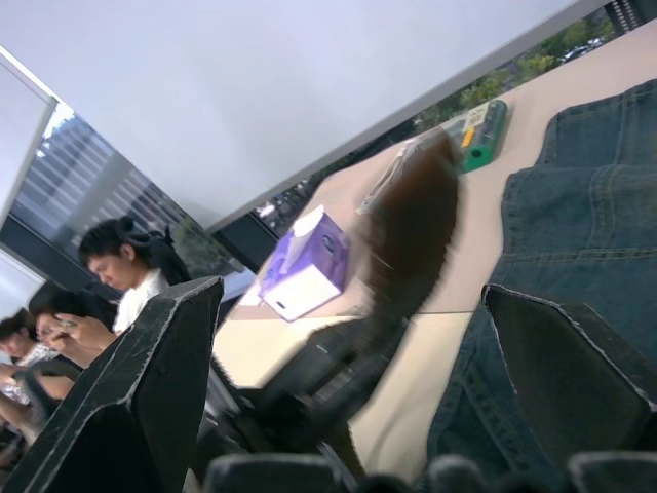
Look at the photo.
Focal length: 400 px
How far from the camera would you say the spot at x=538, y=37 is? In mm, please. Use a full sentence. The spot at x=538, y=37 lies at roughly 578mm from the camera.
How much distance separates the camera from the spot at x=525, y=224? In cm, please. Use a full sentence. Looking through the camera, the spot at x=525, y=224 is about 33.4cm away.
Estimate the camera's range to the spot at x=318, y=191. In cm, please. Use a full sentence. Seen from the camera, the spot at x=318, y=191 lies at a depth of 85.4cm.
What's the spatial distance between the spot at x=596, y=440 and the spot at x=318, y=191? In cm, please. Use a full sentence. The distance separating the spot at x=596, y=440 and the spot at x=318, y=191 is roughly 80.3cm.
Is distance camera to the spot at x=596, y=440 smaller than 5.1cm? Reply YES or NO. NO
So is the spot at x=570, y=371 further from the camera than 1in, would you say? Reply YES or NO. YES
